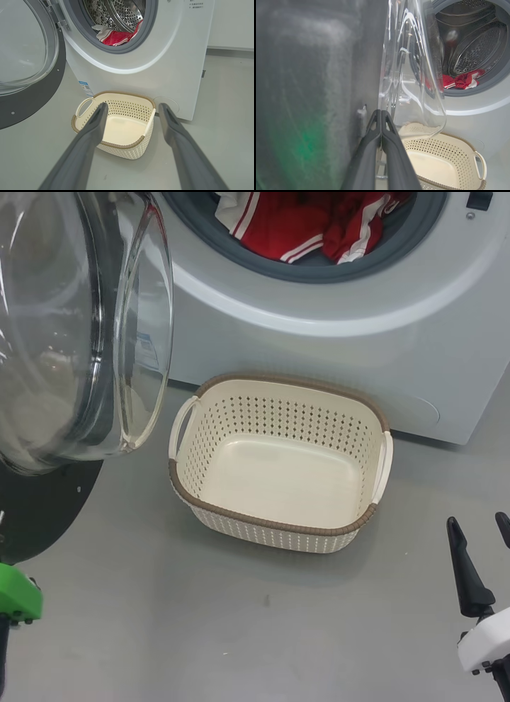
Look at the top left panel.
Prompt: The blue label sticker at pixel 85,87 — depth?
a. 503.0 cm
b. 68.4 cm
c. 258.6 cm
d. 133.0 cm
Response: b

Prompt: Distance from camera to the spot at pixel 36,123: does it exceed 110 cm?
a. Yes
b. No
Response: b

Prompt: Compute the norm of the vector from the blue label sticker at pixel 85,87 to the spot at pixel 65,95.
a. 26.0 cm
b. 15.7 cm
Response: a

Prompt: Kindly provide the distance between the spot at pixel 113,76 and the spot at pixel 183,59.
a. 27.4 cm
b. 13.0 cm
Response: a

